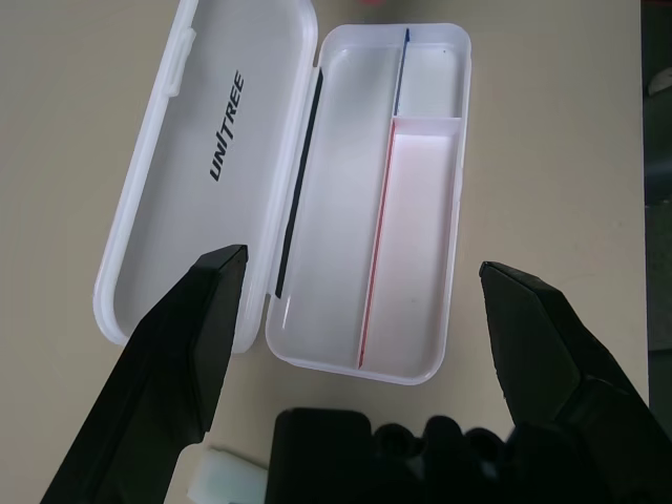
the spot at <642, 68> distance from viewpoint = 8.5 inches
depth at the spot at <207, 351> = 3.4 inches
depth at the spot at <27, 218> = 10.6 inches
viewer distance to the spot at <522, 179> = 8.4 inches
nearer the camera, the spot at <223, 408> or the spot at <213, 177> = The spot at <213, 177>
